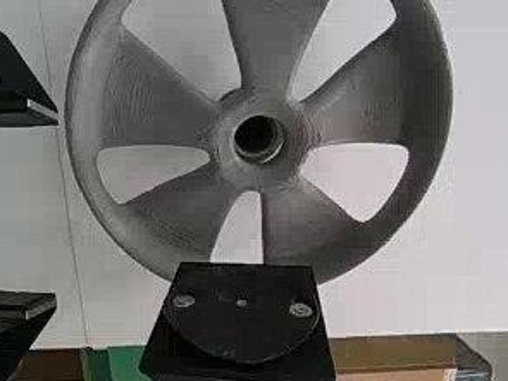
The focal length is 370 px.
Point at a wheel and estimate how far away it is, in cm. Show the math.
Location: (381, 104)
Endpoints: (68, 140), (445, 140)
Size in the image = 445 − 68 = 377 px
Real size ≈ 28.3 cm
Depth = focal length × real size ÷ size in the image = 370 × 28.3 ÷ 377 = 27.8 cm
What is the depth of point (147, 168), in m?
0.41
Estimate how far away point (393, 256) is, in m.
0.46
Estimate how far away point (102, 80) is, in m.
0.28
